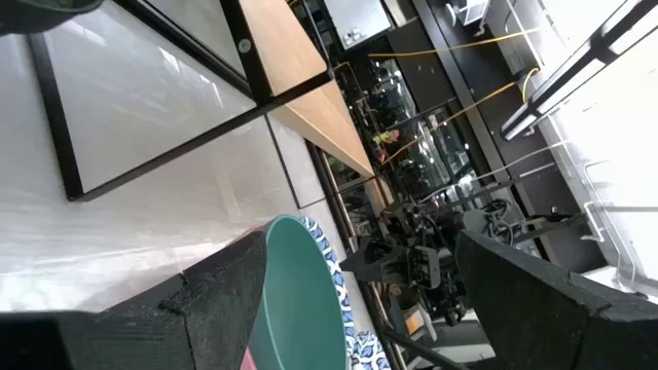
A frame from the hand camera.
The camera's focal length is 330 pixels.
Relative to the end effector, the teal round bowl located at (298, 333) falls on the left.
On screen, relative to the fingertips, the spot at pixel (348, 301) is lower.
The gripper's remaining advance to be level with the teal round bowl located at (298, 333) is 12.7 centimeters.
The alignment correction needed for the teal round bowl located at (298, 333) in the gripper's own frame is 3.9 centimeters left and 15.7 centimeters down.
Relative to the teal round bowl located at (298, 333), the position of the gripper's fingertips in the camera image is higher.
